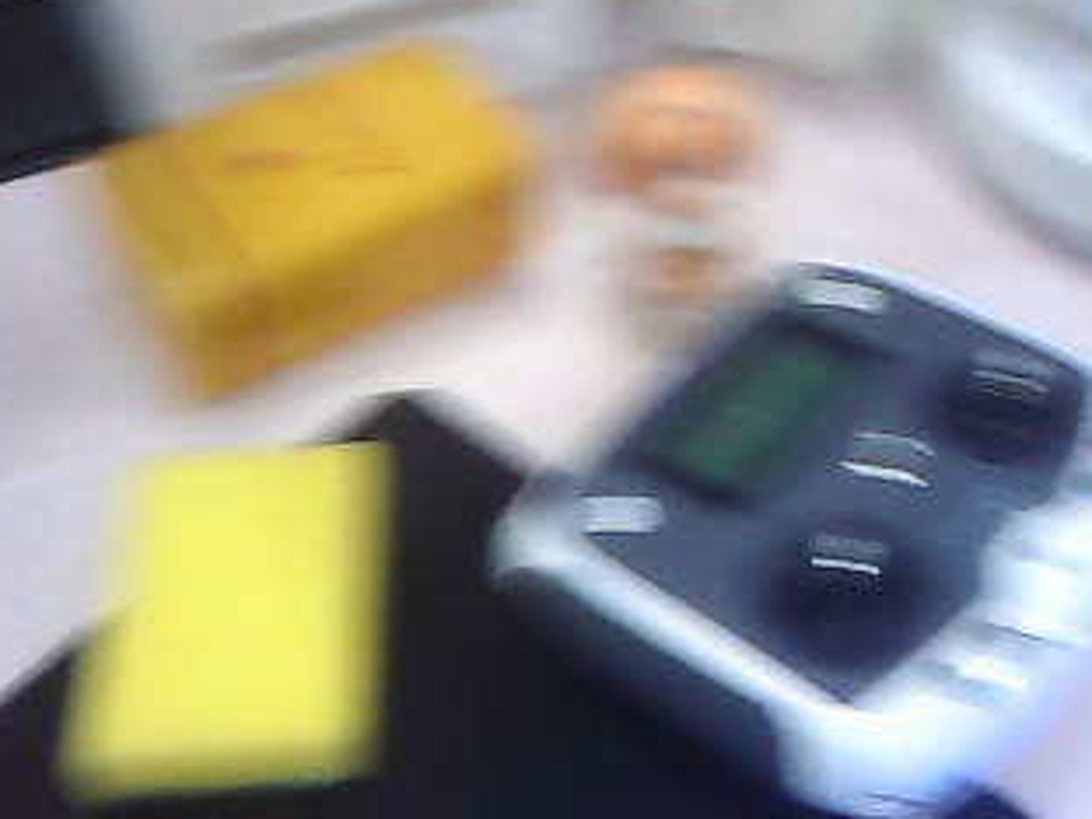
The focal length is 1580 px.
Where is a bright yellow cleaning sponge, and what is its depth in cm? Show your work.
Position in the image: (229, 673)
Edge pixels: (224, 456), (224, 789)
Size in pixels = 789 − 456 = 333 px
Real size ≈ 10.0 cm
Distance = focal length × real size ÷ size in pixels = 1580 × 10.0 ÷ 333 = 47.4 cm
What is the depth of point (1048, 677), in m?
0.433
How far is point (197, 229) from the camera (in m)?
0.515
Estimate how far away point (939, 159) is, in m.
0.649
